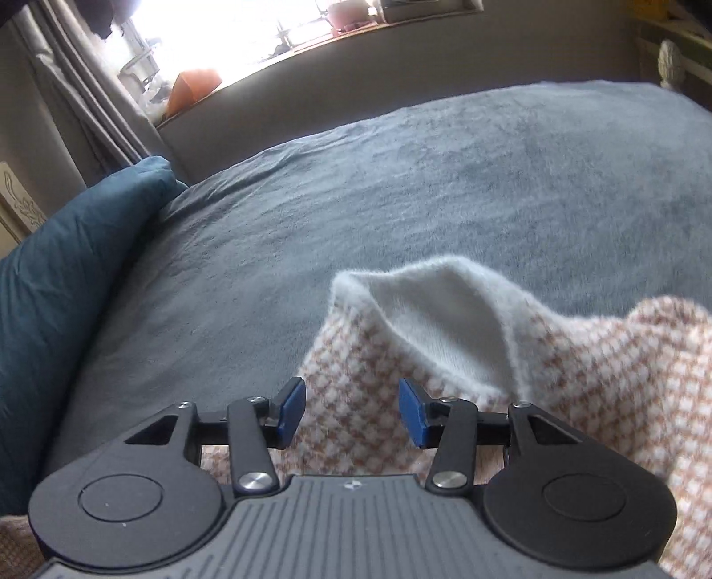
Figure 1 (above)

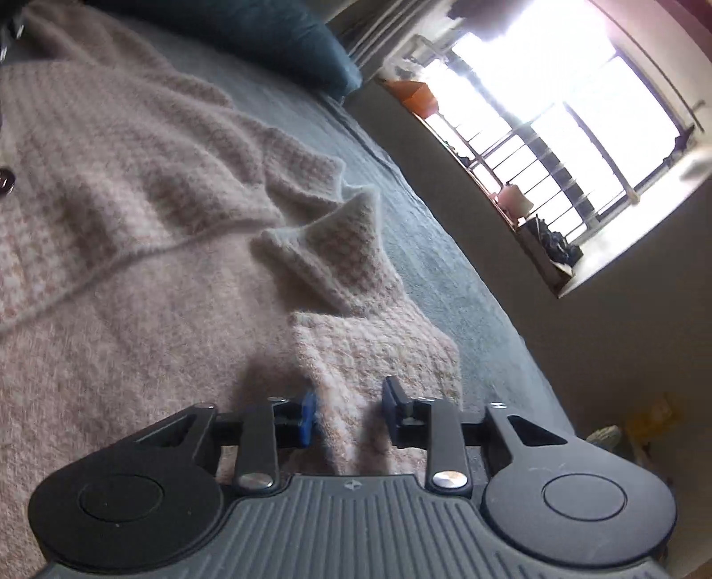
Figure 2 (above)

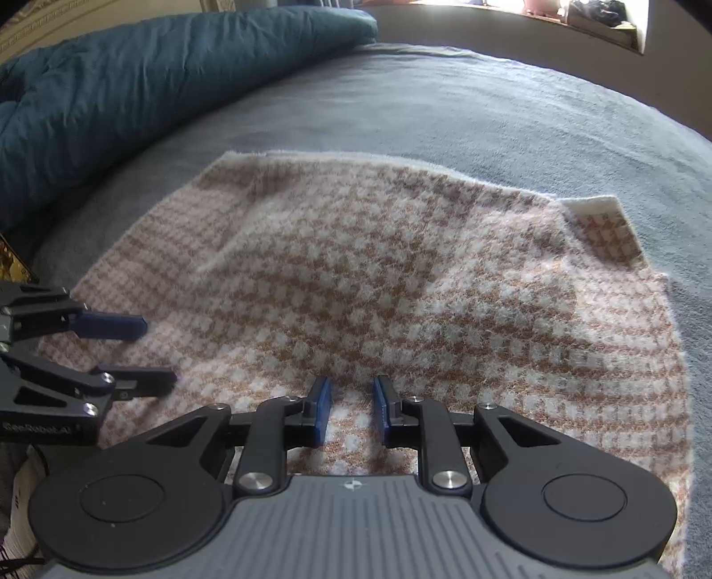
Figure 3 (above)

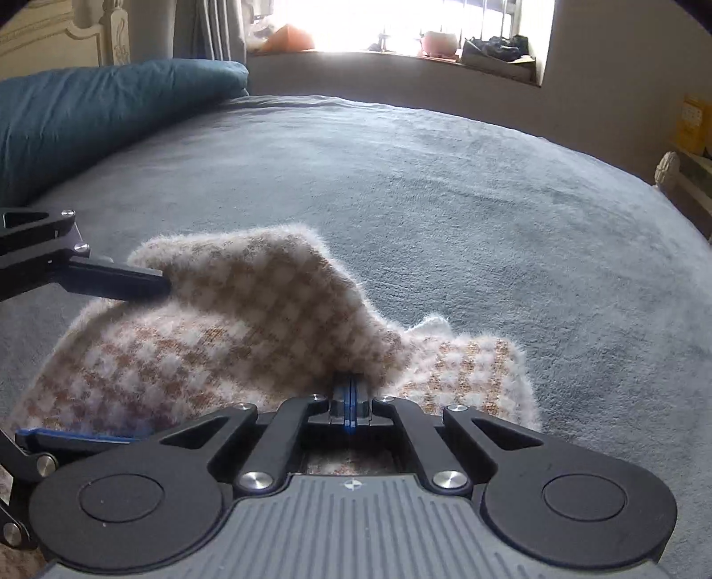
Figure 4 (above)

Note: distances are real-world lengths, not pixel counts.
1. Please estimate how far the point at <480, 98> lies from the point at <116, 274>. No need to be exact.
60 in.
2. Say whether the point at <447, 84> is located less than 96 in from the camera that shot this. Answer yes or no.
Yes.
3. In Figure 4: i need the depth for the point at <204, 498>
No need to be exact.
2 in.
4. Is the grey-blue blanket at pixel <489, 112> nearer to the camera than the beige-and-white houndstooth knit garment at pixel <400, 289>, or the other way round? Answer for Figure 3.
The beige-and-white houndstooth knit garment.
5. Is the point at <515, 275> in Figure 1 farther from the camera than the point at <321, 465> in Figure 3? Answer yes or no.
Yes.
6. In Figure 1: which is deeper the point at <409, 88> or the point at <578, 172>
The point at <409, 88>.
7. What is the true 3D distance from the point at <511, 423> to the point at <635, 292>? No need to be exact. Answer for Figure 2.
62 in.
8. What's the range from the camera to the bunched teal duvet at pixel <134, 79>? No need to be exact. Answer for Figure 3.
16 in.
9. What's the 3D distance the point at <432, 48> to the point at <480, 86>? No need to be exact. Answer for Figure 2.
16 in.
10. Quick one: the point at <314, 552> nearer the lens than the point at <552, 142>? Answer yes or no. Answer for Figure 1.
Yes.
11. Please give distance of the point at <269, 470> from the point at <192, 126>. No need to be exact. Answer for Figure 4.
32 in.
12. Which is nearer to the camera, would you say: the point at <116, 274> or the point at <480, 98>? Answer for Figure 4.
The point at <116, 274>.
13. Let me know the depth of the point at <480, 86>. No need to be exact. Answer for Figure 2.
68 in.
